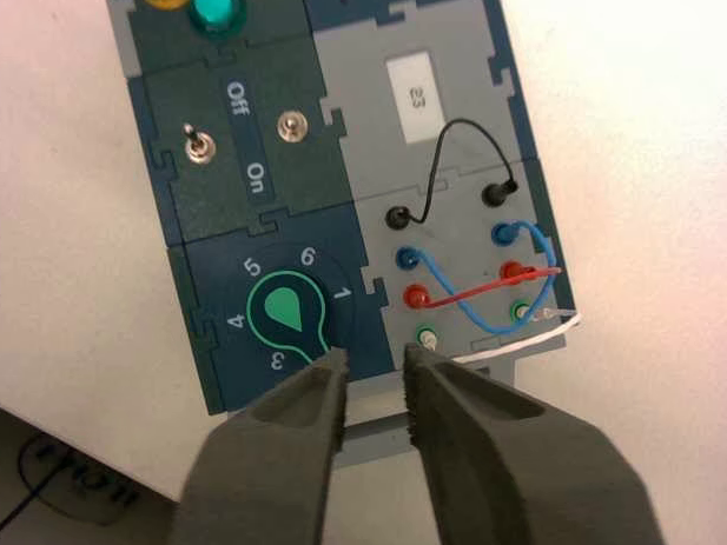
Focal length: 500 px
- Check: the surface at (394,268) nearer than 0.2 metres to camera? Return JSON.
- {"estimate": false}
- Can you tell how far the surface at (458,258) is from the camera (m)? Return JSON.
- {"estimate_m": 0.288}
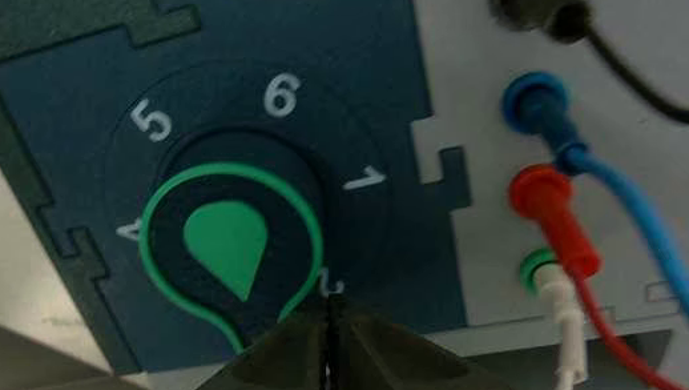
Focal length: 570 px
- Check: the green teardrop knob located at (229,246) nearer than 0.24 metres to camera? Return JSON.
- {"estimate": true}
- Can you tell how far the surface at (615,388) is from the camera (m)? Return JSON.
- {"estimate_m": 0.169}
